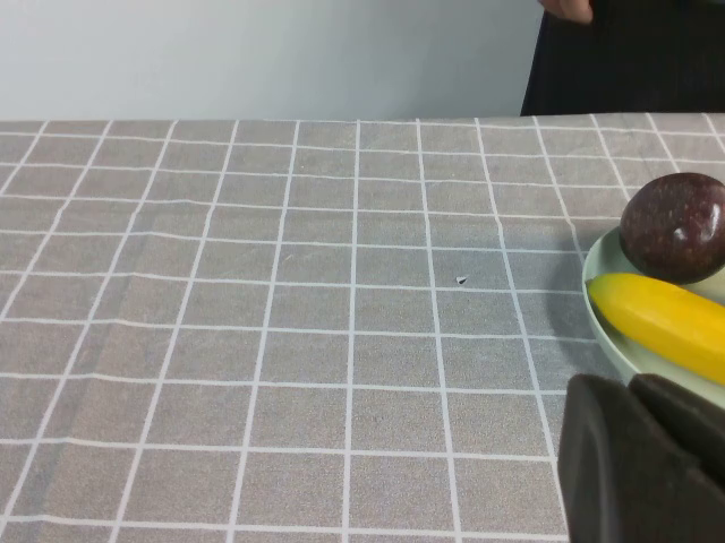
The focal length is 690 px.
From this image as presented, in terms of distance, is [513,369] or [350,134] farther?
[350,134]

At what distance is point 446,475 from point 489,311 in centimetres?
11.9

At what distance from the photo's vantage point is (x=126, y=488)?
316 mm

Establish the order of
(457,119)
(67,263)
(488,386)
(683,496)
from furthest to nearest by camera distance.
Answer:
(457,119) > (67,263) > (488,386) > (683,496)

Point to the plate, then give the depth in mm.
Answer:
(599, 327), 377 mm

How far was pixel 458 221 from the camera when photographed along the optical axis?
47.7cm

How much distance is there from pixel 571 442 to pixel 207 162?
45.9 centimetres

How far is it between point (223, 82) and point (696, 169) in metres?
0.540

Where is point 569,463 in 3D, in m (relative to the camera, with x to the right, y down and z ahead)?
(0.032, 0.027, 0.105)

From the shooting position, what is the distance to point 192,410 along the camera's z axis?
1.147 ft

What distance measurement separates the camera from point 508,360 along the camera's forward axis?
0.380 meters

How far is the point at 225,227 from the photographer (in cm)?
46.2

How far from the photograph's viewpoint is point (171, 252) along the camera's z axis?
44.1 cm

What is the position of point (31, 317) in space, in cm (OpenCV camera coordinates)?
(-18.6, 1.7, 39.5)

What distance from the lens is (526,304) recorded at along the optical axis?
1.360 feet

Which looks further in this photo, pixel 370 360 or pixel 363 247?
pixel 363 247

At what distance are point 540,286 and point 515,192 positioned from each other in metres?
0.103

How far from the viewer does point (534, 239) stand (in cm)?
46.4
